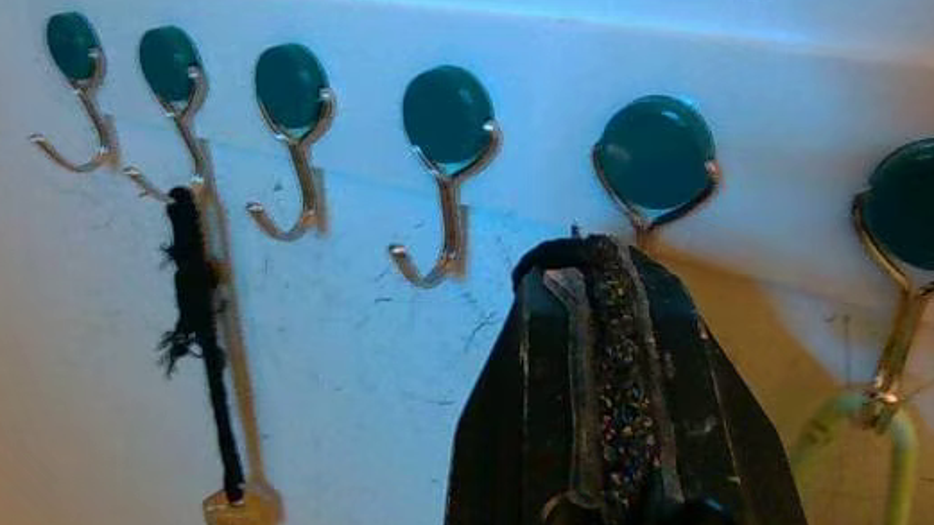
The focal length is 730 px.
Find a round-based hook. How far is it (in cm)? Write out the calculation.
Pixel: (655, 151)
Opposite edges: (624, 108), (689, 210)
Apparent size = √((689 − 624)² + (210 − 108)²) = 121 px
Actual size ≈ 2.0 cm
Distance from the camera = focal length × actual size / apparent size = 730 × 2.0 / 121 = 12.1 cm
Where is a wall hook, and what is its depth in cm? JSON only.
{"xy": [449, 111], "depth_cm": 14.3}
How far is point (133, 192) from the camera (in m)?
0.204
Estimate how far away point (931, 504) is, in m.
0.119
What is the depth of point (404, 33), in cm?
14.5
